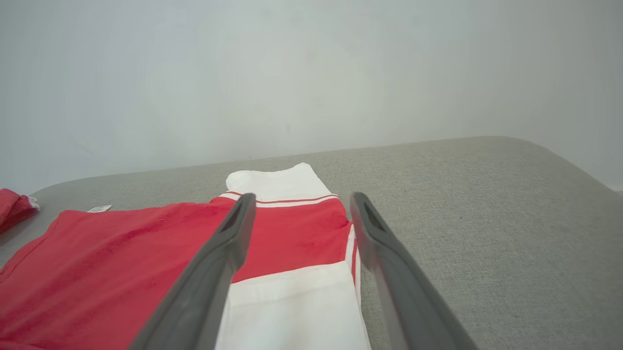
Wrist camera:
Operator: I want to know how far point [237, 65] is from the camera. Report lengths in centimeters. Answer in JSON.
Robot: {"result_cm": 49.0}
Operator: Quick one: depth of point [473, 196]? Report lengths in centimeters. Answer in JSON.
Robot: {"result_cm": 26.9}
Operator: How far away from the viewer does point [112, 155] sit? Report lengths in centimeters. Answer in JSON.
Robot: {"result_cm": 62.8}
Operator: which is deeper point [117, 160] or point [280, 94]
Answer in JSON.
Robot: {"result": "point [117, 160]"}
